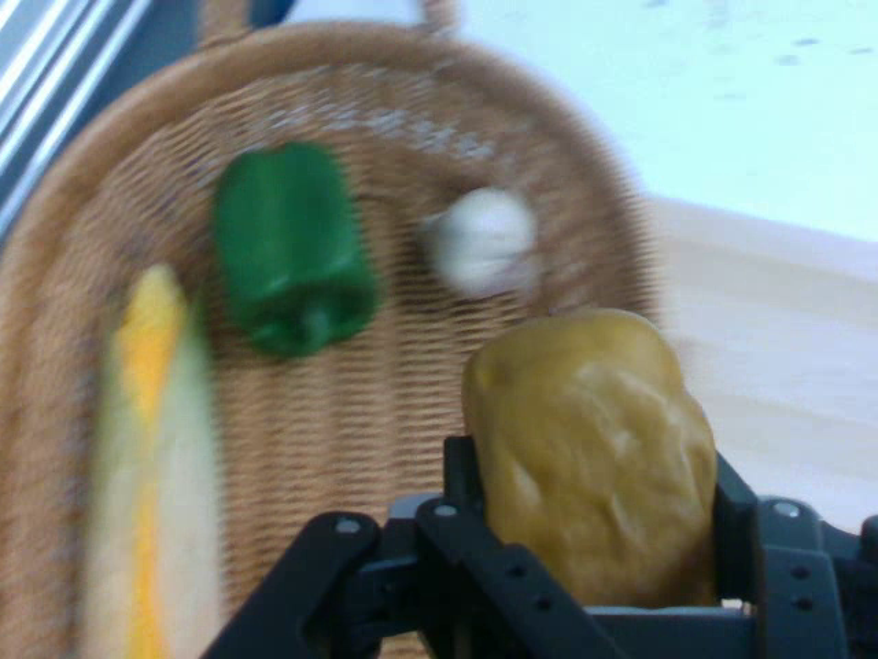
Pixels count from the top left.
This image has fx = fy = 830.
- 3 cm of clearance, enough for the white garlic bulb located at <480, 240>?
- No
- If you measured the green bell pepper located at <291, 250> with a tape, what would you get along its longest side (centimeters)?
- 9.1 cm or so.
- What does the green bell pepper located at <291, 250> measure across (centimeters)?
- Probably around 6.2 cm.
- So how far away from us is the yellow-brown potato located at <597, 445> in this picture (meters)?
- Around 0.145 m.
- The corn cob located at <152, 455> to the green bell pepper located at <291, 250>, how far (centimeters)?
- 9.7 cm
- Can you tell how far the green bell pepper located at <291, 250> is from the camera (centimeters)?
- Depth: 33.7 cm.
